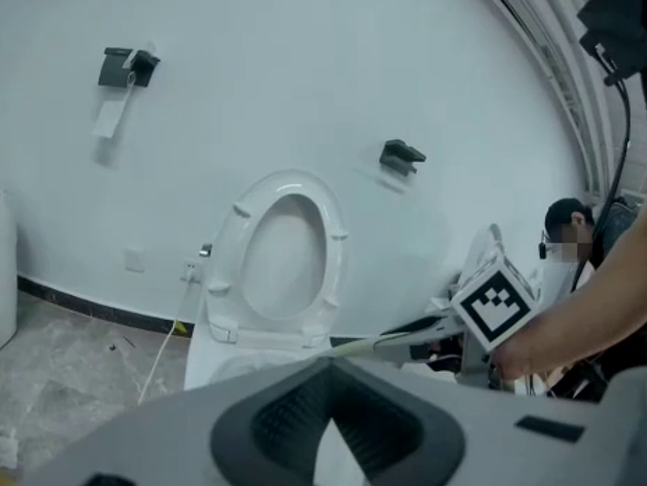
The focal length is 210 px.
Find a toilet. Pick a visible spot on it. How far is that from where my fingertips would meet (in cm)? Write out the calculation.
Where the fingertips would meet: at (347, 351), depth ~ 11.0 cm
Toilet: at (273, 316), depth ~ 51.6 cm
Forward = object depth - fingertip depth = 51.6 - 11.0 = 40.6 cm
Right of the fingertips ~ -16.0 cm
Down from the fingertips ~ 10.3 cm
Straight-line distance = sqrt(forward**2 + right**2 + down**2) = sqrt(40.6**2 + (-16.0)**2 + 10.3**2) = 44.8 cm
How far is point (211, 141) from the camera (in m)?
0.642
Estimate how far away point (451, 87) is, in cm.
85.3
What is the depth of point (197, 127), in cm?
60.7
